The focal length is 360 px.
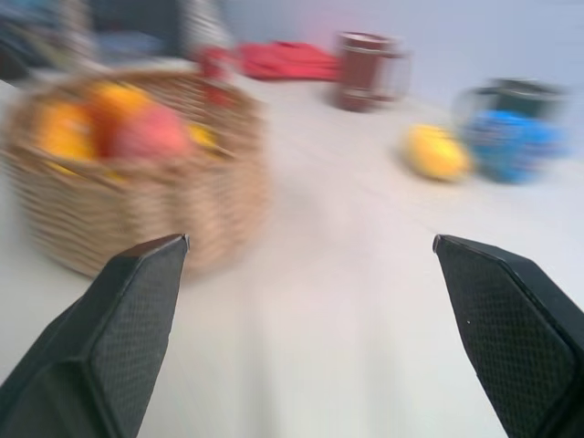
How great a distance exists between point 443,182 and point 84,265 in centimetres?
38.2

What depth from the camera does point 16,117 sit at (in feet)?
0.83

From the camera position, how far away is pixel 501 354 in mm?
71

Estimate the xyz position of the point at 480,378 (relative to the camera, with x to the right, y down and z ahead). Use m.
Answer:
(0.043, 0.036, 0.079)

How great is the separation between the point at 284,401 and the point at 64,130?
24.0 centimetres

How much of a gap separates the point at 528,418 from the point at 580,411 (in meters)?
0.01

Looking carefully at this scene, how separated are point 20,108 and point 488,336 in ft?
1.06

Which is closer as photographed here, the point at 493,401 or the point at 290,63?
the point at 493,401

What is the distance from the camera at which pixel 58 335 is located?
0.06 meters

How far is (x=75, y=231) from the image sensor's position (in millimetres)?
229

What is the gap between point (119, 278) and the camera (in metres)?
0.07

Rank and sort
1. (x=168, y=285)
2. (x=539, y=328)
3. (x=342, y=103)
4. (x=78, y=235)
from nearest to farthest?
(x=539, y=328) < (x=168, y=285) < (x=78, y=235) < (x=342, y=103)

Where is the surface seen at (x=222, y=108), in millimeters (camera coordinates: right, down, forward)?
(-63, -107, 353)

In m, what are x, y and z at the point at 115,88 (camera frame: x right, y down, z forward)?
(-0.129, -0.097, 0.269)

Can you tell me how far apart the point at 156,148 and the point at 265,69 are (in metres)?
0.60

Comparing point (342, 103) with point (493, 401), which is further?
point (342, 103)

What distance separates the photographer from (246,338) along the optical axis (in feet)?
0.76

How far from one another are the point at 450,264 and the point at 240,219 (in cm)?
18.6

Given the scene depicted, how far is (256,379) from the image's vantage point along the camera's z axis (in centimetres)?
21.0

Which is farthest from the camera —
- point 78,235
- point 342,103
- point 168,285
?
point 342,103

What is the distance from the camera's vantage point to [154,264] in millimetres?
78

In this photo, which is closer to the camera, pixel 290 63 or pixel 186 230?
pixel 186 230

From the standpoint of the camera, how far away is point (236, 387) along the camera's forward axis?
0.20m
